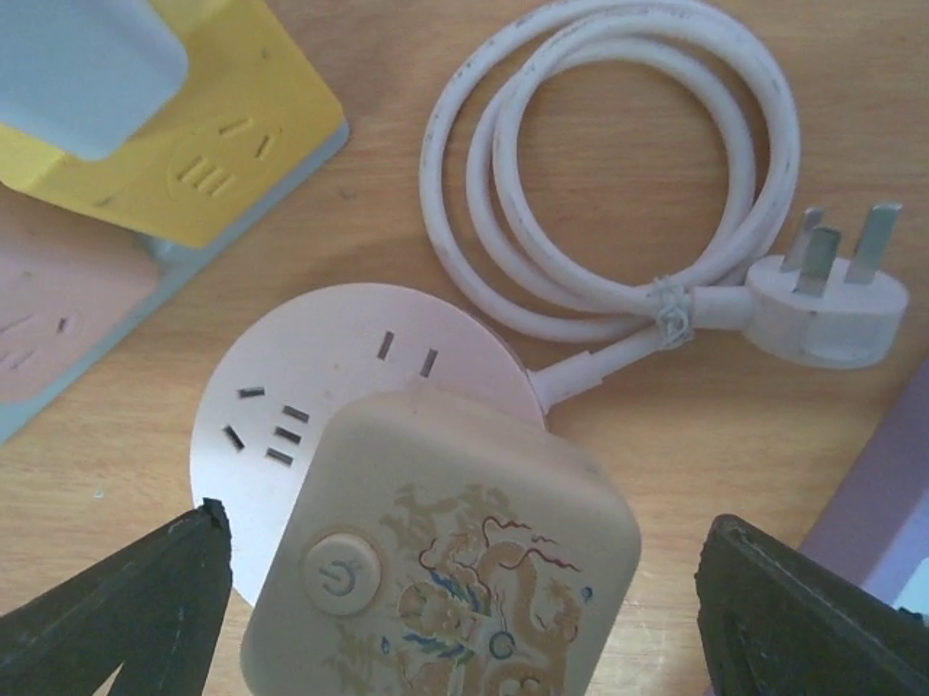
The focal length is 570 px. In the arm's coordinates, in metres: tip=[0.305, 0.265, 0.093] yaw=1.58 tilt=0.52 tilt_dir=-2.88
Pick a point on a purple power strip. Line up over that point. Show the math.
Purple power strip: at (868, 535)
Where the gripper would land: (464, 545)
Offset right in the picture ≈ 0.094 m
Offset up in the picture ≈ -0.012 m
Picture right, in the arm's axes = (cos(yaw), sin(yaw)) = (cos(1.58), sin(1.58)) = (-0.009, 1.000)
Picture up, in the arm's axes = (-sin(yaw), cos(yaw)) = (-1.000, -0.009)
Move = offset right × picture right + offset up × picture up = 0.094 × (-0.009, 1.000) + (-0.012) × (-1.000, -0.009) = (0.011, 0.094) m
Goal = tip + move = (0.305, 0.265) + (0.011, 0.094) = (0.316, 0.359) m
Length of the move = √(0.011² + 0.094²) = 0.095 m
Lined up before moving (within 0.02 m)? 0.095 ≥ 0.02, so no
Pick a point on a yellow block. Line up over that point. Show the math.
Yellow block: at (253, 109)
Where the gripper would land: (464, 545)
Offset right in the picture ≈ -0.050 m
Offset up in the picture ≈ 0.087 m
Picture right, in the arm's axes = (cos(yaw), sin(yaw)) = (cos(1.58), sin(1.58)) = (-0.009, 1.000)
Picture up, in the arm's axes = (-sin(yaw), cos(yaw)) = (-1.000, -0.009)
Move = offset right × picture right + offset up × picture up = -0.050 × (-0.009, 1.000) + 0.087 × (-1.000, -0.009) = (-0.087, -0.051) m
Goal = tip + move = (0.305, 0.265) + (-0.087, -0.051) = (0.218, 0.214) m
Length of the move = √((-0.087)² + (-0.051)²) = 0.101 m
Lined up before moving (within 0.02 m)? 0.101 ≥ 0.02, so no
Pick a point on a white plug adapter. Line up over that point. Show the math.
White plug adapter: at (340, 344)
Where the gripper would land: (464, 545)
Offset right in the picture ≈ -0.042 m
Offset up in the picture ≈ 0.036 m
Picture right, in the arm's axes = (cos(yaw), sin(yaw)) = (cos(1.58), sin(1.58)) = (-0.009, 1.000)
Picture up, in the arm's axes = (-sin(yaw), cos(yaw)) = (-1.000, -0.009)
Move = offset right × picture right + offset up × picture up = -0.042 × (-0.009, 1.000) + 0.036 × (-1.000, -0.009) = (-0.036, -0.042) m
Goal = tip + move = (0.305, 0.265) + (-0.036, -0.042) = (0.269, 0.223) m
Length of the move = √((-0.036)² + (-0.042)²) = 0.055 m
Lined up before moving (within 0.02 m)? 0.055 ≥ 0.02, so no
